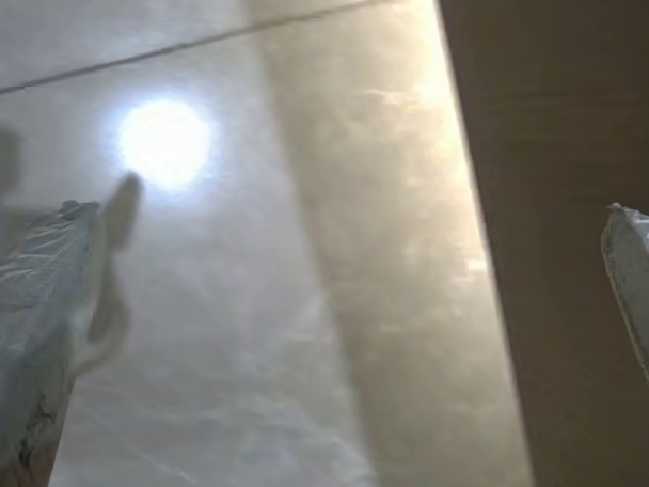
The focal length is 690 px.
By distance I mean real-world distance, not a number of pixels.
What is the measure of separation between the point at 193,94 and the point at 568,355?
0.355 metres

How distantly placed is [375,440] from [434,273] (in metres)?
0.180

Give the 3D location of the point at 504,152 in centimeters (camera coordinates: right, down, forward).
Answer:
(10.4, -5.3, 40.7)

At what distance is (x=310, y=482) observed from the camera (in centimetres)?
67.5

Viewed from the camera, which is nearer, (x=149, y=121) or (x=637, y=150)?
(x=637, y=150)

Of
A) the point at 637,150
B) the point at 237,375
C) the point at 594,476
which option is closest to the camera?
the point at 637,150

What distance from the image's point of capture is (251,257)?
2.039 feet

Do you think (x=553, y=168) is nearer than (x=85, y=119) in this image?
Yes

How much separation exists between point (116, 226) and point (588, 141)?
0.389 metres

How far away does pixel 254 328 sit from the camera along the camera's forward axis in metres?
0.632

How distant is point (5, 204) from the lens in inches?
21.28

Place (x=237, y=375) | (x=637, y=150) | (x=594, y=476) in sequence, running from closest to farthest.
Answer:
(x=637, y=150) < (x=594, y=476) < (x=237, y=375)

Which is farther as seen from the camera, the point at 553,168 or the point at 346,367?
the point at 346,367

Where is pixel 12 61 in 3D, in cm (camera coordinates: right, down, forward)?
(-24.1, -14.0, 52.3)

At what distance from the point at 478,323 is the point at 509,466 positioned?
0.176 meters

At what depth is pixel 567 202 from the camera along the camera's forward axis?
1.222ft

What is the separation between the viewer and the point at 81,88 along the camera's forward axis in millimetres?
546

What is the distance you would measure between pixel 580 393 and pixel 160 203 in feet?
1.176

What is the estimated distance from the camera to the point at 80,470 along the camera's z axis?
59.2 cm

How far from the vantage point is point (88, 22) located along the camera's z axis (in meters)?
0.536

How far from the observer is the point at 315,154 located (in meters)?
0.609

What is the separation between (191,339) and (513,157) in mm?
339

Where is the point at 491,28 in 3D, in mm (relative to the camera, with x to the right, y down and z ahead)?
(90, -116, 379)
